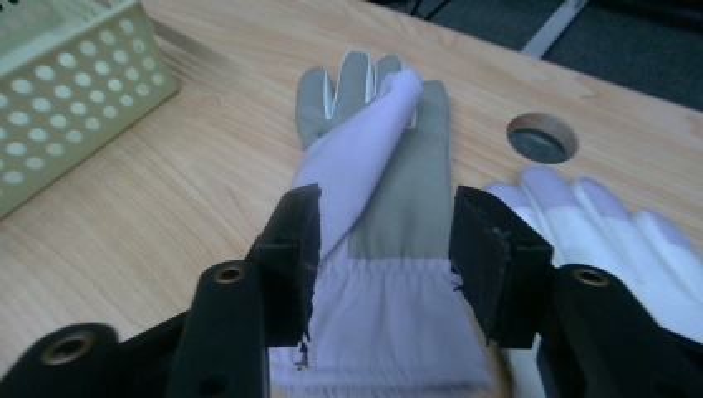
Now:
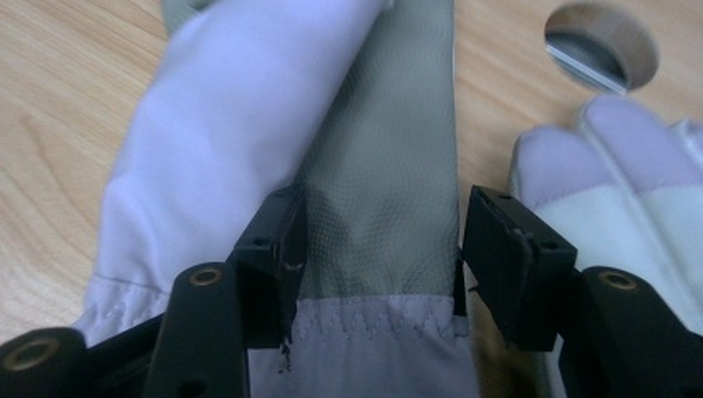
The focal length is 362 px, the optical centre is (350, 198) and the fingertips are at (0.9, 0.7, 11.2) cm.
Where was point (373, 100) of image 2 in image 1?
[403, 172]
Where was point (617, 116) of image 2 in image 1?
[538, 175]
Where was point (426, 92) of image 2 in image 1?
[433, 164]
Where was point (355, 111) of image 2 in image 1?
[396, 179]
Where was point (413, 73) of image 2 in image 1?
[426, 157]
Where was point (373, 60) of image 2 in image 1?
[403, 154]
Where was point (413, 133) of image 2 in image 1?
[427, 189]
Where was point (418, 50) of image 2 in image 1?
[429, 146]
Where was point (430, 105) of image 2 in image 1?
[435, 171]
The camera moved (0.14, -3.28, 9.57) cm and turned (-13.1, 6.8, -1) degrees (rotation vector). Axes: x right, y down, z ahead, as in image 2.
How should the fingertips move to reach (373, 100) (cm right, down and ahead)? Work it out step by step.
Same point in image 1: (403, 172)
Lens distortion: small, but the shift is too small to rely on once the turn is undone
Depth by eye ≈ 11.0 cm
Right of the camera = (x - centre x) × depth / focal length = (373 - 350) × 11.0 / 362 = 0.7 cm
Down from the camera = (y - centre y) × depth / focal length = (100 - 198) × 11.0 / 362 = -3.0 cm
From the fingertips = (right, down, depth) - fingertips = (0.7, -3.0, 11.0) - (0.9, 0.7, 11.2) = (-0.2, -3.7, -0.2) cm
Between the fingers? no
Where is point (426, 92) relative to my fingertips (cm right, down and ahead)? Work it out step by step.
Same point in image 1: (433, 164)
Lens distortion: small
Corrected for the turn = (433, 164) rotated by (13.1, -6.8, 1) degrees = (393, 80)
Disparity in x = 393 - 426 = -33 px
Pixels from centre = 393 - 350 = 43 px
Depth = (focal length × move right - pixels from centre × move ahead) / disparity = (362 × 0.14 - 43 × 9.57) / (-33) = (50.68 - 411.51) / (-33) = -360.83 / (-33) = 10.9 cm
Right of the camera = (x - centre x) × depth / focal length = (426 - 350) × 10.9 / 362 = 2.3 cm
Down from the camera = (y - centre y) × depth / focal length = (92 - 198) × 10.9 / 362 = -3.2 cm
From the fingertips = (right, down, depth) - fingertips = (2.3, -3.2, 10.9) - (0.9, 0.7, 11.2) = (1.4, -3.9, -0.3) cm
Between the fingers? no
